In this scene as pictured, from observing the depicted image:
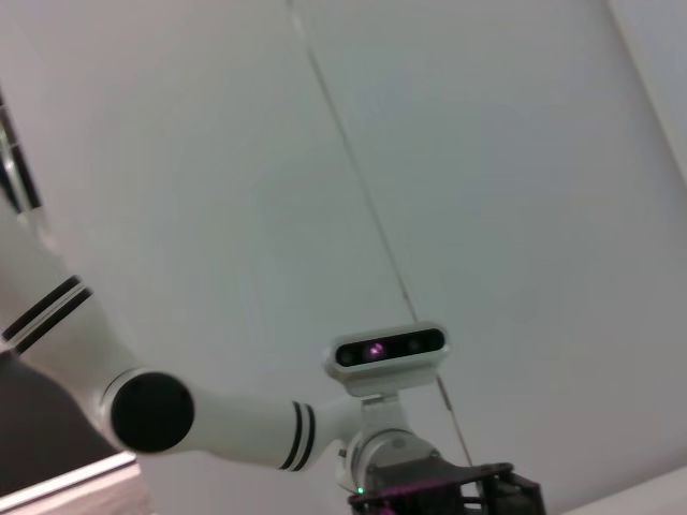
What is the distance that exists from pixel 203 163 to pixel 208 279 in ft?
0.480

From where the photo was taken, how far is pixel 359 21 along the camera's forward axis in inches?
32.61

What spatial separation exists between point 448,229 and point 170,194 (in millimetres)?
356

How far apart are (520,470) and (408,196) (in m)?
0.379

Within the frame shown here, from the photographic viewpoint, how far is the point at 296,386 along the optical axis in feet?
2.745

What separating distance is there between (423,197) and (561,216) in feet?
0.583

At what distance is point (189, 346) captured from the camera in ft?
2.681

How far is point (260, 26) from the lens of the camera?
0.823 meters

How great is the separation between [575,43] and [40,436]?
2103 mm

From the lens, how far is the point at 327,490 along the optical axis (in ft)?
2.757

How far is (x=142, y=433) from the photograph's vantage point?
0.446 m

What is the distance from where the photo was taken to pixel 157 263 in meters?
0.815

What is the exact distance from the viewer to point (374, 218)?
830mm

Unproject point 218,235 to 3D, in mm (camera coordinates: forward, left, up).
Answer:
(819, 167, 30)

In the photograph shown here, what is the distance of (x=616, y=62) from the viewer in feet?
2.730

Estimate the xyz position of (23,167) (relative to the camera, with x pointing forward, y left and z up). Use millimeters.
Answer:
(801, 400, 111)

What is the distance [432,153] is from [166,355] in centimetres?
42.0

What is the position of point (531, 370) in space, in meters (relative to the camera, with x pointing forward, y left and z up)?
(0.845, -0.234, -0.145)
